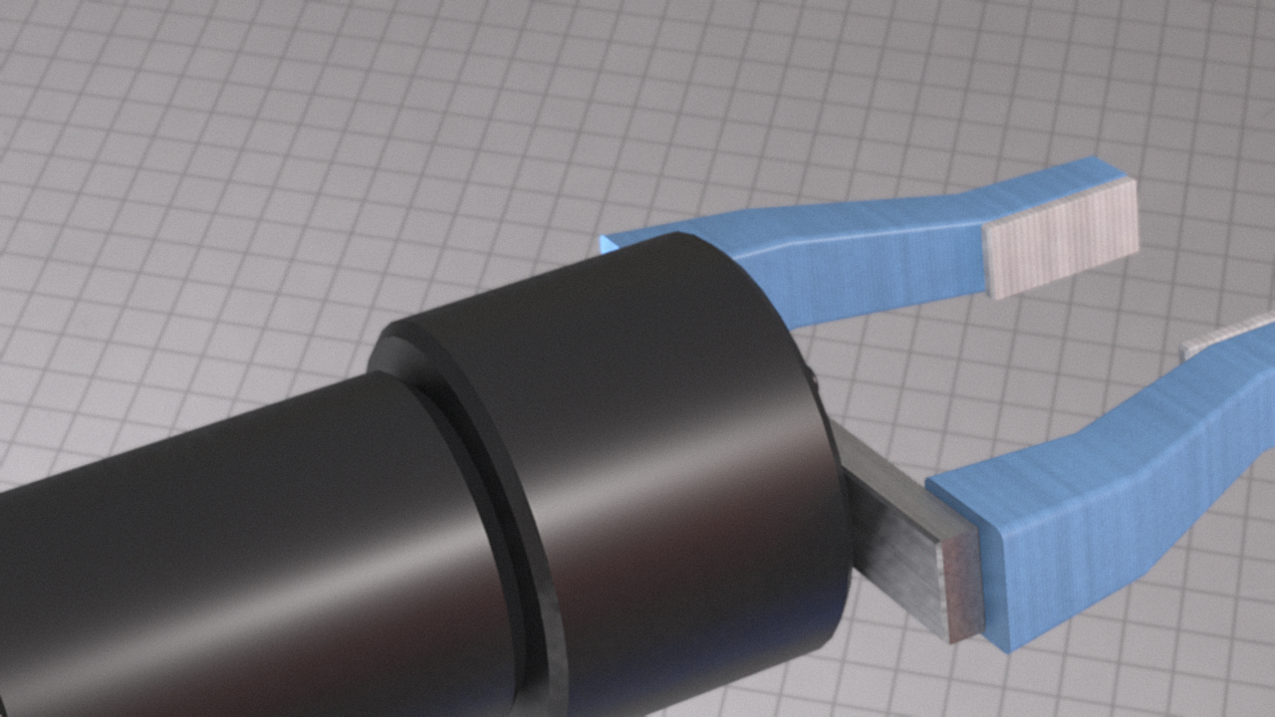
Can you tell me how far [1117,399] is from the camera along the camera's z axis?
3.067 ft

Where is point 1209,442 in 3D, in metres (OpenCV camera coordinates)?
(0.071, 0.010, 0.396)

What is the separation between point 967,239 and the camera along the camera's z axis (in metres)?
0.456

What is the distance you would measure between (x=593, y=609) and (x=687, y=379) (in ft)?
0.100

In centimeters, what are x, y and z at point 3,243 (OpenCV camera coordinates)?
(-19.6, -3.6, 98.4)

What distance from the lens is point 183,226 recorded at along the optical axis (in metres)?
0.988

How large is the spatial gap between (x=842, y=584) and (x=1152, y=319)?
57.6cm

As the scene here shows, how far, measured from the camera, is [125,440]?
0.928 m

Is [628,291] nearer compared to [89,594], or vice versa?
[89,594]

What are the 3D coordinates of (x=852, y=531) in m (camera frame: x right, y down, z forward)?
(0.027, 0.021, 0.395)

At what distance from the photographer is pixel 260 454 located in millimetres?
379

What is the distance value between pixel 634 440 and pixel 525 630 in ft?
0.089

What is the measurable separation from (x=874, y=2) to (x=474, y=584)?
2.300 ft

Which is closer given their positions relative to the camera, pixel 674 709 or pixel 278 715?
pixel 278 715

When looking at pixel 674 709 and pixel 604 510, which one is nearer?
pixel 604 510

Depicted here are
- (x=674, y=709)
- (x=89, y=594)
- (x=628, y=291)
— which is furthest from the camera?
(x=674, y=709)

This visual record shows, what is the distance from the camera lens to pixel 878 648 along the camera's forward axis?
873 mm

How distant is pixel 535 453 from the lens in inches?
14.86

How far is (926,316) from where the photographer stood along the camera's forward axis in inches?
37.74

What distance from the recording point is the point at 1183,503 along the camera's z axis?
15.50 inches

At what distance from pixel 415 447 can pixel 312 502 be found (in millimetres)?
15

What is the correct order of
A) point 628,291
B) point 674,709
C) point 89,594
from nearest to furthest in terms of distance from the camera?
1. point 89,594
2. point 628,291
3. point 674,709

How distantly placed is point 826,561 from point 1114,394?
556 millimetres
